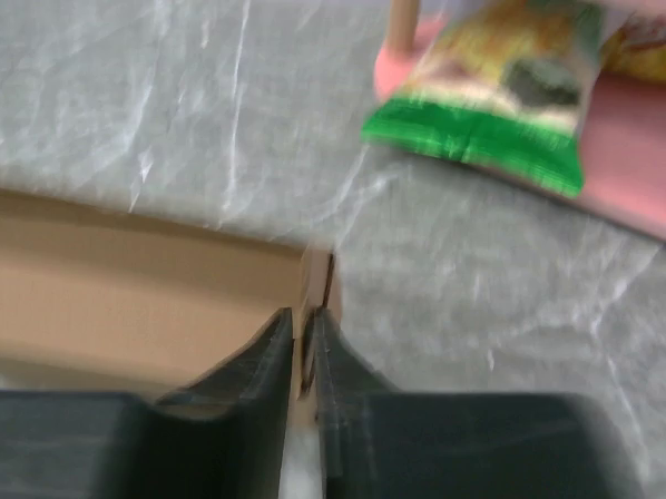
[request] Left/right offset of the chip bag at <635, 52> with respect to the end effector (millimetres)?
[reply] Right: 293 mm.
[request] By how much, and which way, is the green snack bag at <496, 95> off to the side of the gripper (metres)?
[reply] Right: 0.138 m.
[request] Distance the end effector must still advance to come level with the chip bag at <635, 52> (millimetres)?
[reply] 324 mm.
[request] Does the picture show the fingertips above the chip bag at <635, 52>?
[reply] No.
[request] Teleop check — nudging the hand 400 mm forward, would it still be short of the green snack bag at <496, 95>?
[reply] No.
